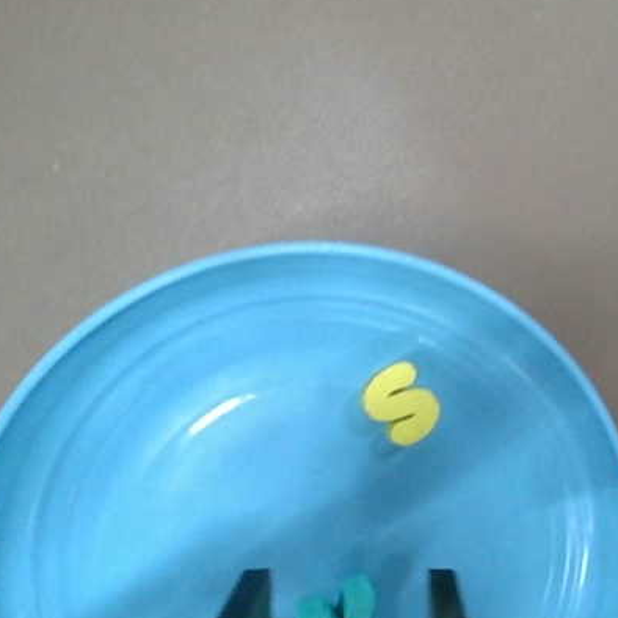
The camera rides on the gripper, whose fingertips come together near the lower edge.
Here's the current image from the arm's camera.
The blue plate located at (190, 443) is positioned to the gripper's left.
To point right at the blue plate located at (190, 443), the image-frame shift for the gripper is up.
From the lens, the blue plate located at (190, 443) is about 7.2 in away.
